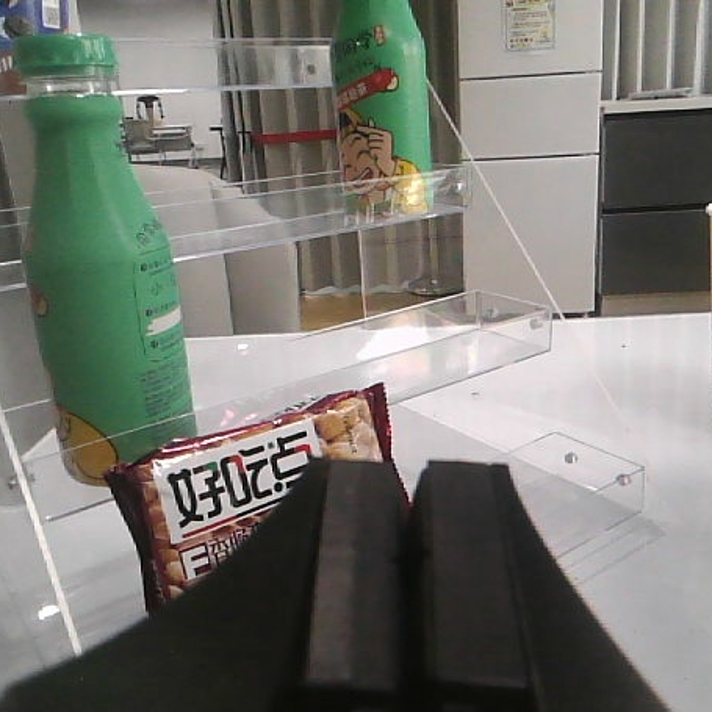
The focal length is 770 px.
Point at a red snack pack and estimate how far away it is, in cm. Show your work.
Location: (191, 499)
Edge pixels: (134, 538), (388, 429)
Size in pixels = √((388 - 134)² + (538 - 429)²) = 276 px
Real size ≈ 13.3 cm
Distance from the camera = focal length × real size / size in pixels = 770 × 13.3 / 276 = 37.1 cm
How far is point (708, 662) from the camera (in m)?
0.377
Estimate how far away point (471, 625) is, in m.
0.076
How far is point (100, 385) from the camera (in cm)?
35.5
